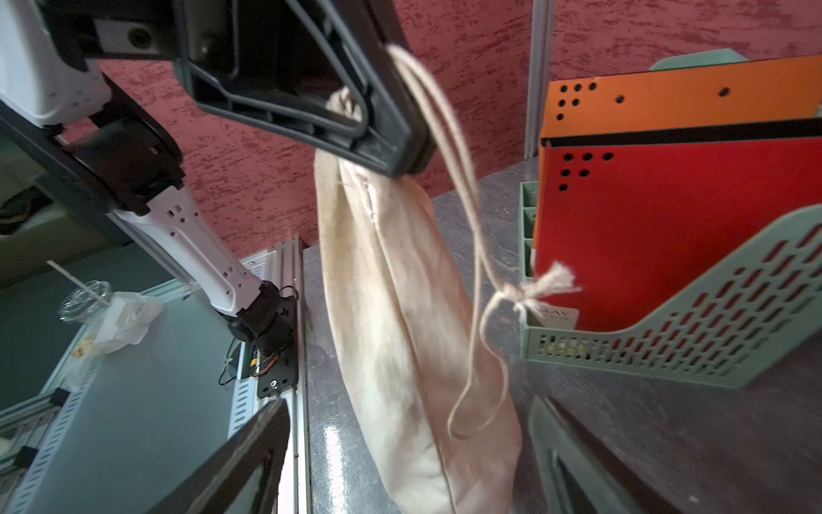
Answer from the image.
Suppose a camera move to centre the red folder is too small. Which side of centre will the red folder still be on, right or left?
Options: left | right
Answer: right
If I tell the robot to shift its gripper rightward in the camera frame, will that help it reach the red folder?
Options: yes | no
Answer: yes
